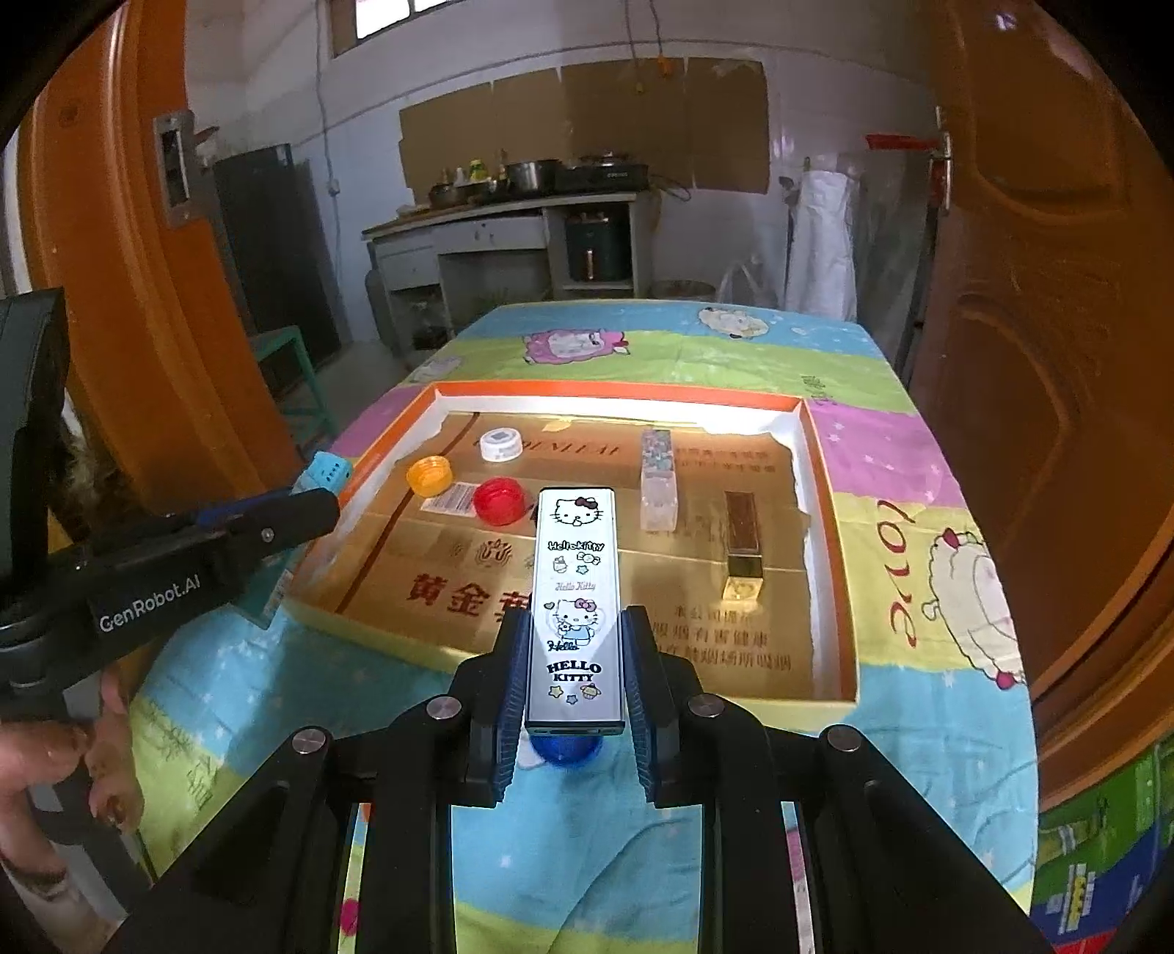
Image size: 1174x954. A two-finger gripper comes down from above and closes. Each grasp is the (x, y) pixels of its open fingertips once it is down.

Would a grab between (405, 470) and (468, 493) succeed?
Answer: Yes

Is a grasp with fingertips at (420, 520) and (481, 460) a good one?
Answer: No

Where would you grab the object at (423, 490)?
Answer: [[398, 498], [467, 470]]

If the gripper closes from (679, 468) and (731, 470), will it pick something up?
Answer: No

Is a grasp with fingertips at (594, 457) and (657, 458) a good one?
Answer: No

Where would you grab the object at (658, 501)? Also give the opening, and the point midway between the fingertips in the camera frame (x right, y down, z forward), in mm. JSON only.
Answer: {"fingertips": [[625, 485], [690, 485]], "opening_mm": 40, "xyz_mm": [48, -10, 273]}

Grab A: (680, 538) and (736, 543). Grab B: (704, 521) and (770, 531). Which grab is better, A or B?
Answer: B

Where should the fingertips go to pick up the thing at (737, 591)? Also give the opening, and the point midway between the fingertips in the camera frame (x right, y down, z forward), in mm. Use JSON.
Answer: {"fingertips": [[702, 547], [774, 551]], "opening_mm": 40, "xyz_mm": [85, 25, 230]}

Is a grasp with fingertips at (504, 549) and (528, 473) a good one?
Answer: Yes

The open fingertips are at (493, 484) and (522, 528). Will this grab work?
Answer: Yes

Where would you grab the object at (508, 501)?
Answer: [[460, 520], [541, 496]]

